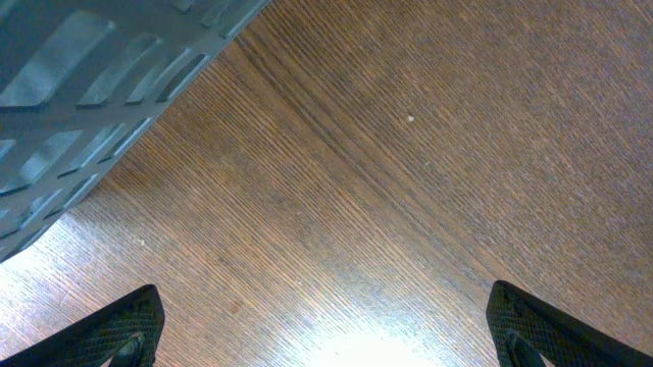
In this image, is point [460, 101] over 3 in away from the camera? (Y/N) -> Y
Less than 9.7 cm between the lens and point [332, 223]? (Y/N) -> N
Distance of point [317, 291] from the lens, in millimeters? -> 205 mm
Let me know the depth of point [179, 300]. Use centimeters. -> 21 cm
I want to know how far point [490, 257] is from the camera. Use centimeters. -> 20 cm
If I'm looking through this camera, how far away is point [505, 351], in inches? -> 3 in
